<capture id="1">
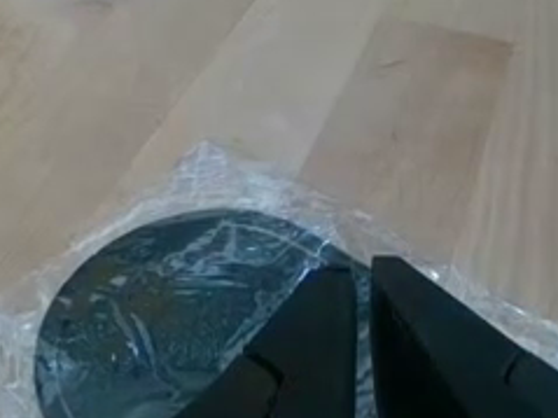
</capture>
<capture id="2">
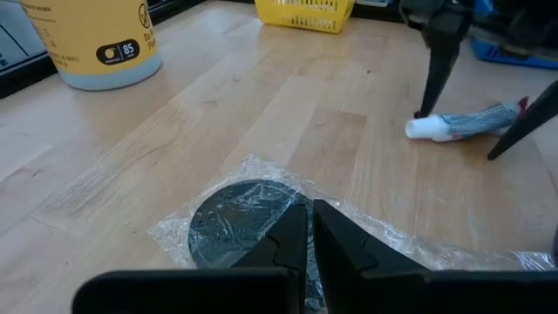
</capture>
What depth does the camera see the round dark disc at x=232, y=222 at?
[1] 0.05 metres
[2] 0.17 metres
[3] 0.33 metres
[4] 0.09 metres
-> [2]
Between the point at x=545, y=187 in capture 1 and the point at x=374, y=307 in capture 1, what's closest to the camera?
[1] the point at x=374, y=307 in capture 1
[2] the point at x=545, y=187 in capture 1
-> [1]
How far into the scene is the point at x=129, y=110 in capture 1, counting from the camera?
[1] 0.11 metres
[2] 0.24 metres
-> [2]
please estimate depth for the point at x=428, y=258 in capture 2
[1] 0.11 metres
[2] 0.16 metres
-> [2]
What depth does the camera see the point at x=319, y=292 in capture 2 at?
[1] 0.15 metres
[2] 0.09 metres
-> [1]
